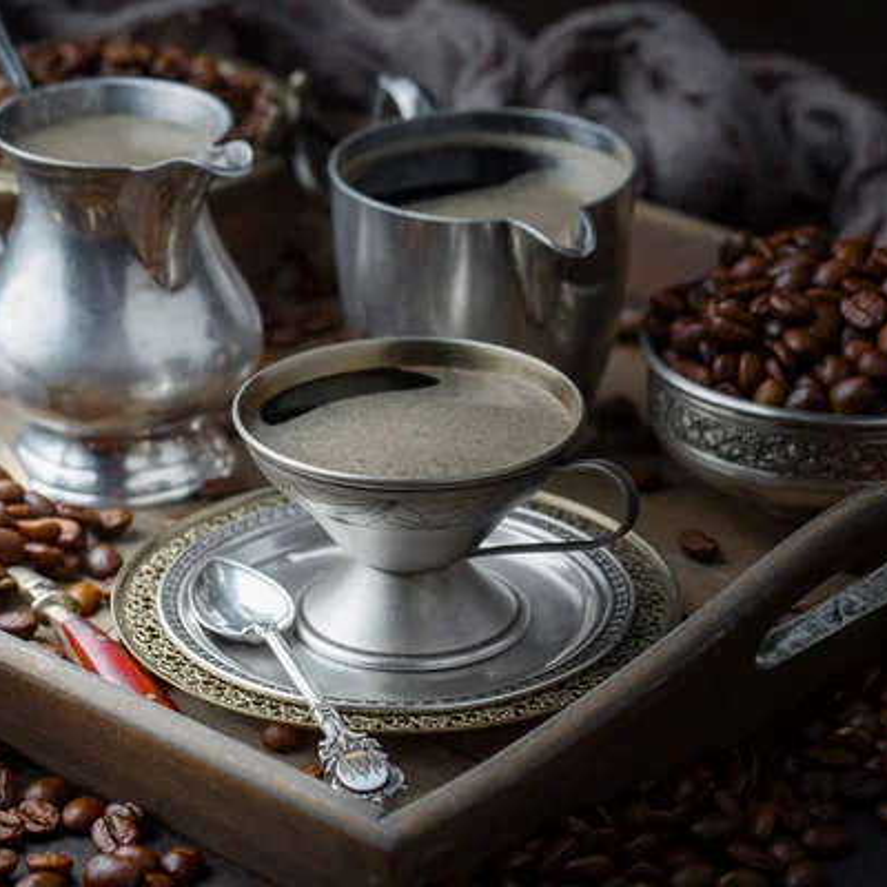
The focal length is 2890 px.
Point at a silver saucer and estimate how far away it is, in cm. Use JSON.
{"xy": [522, 668], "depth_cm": 74.4}
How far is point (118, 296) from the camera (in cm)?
82.7
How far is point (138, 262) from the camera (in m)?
0.826
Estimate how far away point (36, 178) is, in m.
0.818
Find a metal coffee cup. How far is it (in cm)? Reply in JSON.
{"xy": [415, 522], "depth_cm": 72.1}
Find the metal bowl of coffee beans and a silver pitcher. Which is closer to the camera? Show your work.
Metal bowl of coffee beans: at (63, 65), depth ≈ 96.0 cm
Silver pitcher: at (475, 251), depth ≈ 82.7 cm
Compare the depths: 82.7 < 96.0
Closer to the camera: silver pitcher
